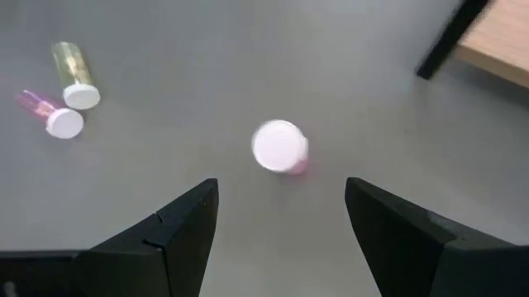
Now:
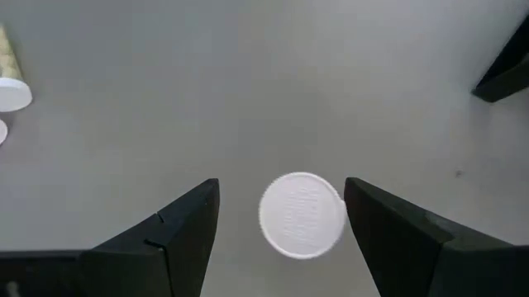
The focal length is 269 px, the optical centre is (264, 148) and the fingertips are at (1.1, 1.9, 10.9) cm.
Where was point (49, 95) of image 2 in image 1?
[114, 95]
